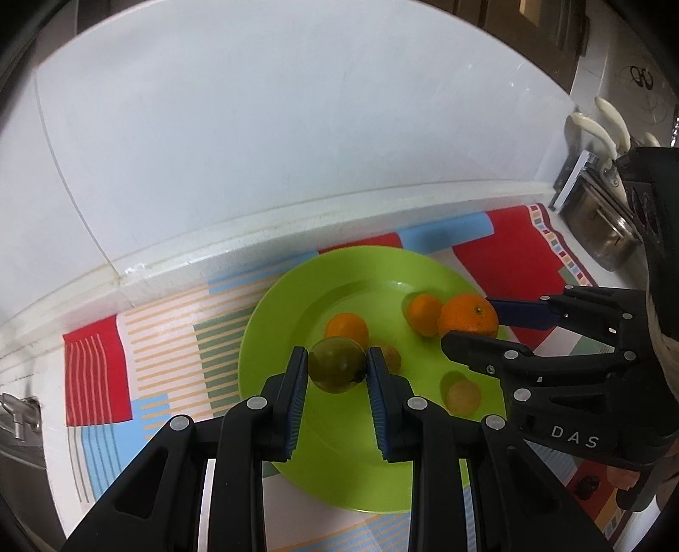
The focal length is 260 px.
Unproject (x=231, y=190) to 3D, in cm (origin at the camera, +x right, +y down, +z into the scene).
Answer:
(-7.9, -7.4, 17.5)

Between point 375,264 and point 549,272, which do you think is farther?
point 549,272

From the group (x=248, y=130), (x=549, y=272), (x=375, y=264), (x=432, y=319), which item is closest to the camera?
(x=248, y=130)

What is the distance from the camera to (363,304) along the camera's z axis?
0.717 ft

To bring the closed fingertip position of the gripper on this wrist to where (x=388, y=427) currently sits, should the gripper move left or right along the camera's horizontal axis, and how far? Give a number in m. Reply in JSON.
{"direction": "right", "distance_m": 0.017}

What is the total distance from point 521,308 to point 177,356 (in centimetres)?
25.4

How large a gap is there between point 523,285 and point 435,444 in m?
0.282

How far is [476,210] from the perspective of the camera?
300mm

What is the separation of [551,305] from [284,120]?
208 mm

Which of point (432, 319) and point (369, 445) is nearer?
point (369, 445)

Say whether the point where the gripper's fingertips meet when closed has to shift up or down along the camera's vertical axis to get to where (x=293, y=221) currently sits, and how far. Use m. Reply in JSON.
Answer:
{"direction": "up", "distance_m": 0.092}

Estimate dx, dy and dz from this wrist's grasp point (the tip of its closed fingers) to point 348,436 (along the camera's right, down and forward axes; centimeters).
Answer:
(0.8, 6.5, 2.5)

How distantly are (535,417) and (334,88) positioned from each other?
0.211m

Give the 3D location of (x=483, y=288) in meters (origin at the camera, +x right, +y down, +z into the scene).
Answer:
(0.158, 0.001, 0.248)

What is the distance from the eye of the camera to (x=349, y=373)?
0.361ft

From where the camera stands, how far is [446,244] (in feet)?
0.904

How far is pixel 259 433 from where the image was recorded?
7.0 cm

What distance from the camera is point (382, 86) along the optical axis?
5.90 inches

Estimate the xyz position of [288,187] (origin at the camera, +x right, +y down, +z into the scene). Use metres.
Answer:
(-0.039, -0.080, 0.196)

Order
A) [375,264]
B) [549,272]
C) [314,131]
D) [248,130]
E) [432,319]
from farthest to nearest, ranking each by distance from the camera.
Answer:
[549,272] > [375,264] > [432,319] > [314,131] > [248,130]

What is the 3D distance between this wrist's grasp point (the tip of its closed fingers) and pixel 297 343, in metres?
0.067

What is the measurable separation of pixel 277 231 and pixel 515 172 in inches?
13.92

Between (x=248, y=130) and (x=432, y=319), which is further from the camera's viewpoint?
(x=432, y=319)

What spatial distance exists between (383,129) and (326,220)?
0.095m

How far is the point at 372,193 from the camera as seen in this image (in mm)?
236

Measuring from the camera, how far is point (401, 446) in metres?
0.067

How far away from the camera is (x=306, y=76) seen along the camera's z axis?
12.8 cm
